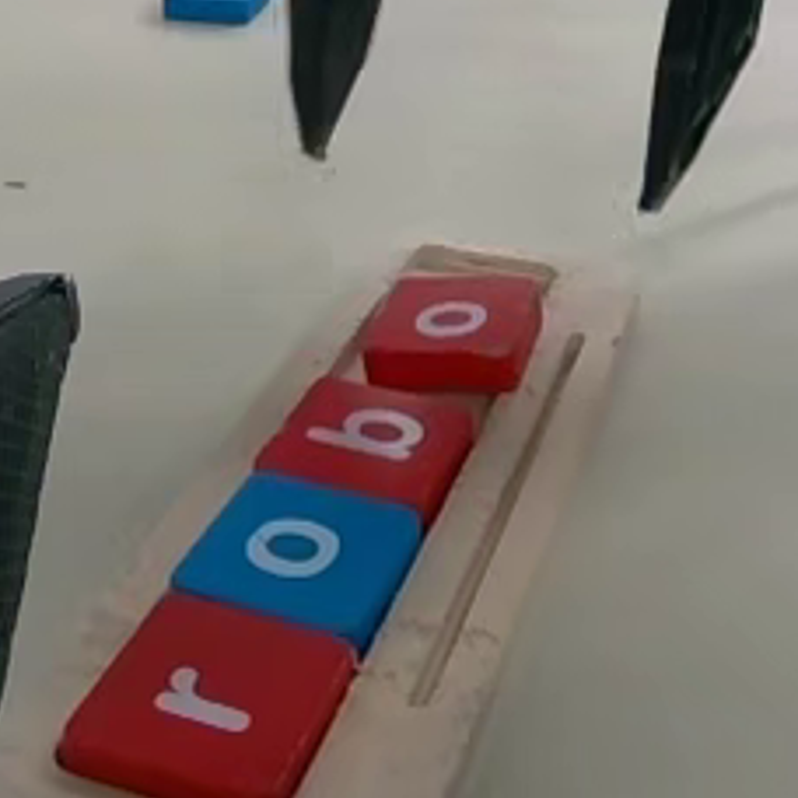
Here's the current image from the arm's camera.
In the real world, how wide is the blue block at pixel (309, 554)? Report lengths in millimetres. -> 35 mm
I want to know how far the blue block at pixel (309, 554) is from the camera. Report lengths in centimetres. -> 23.8 cm
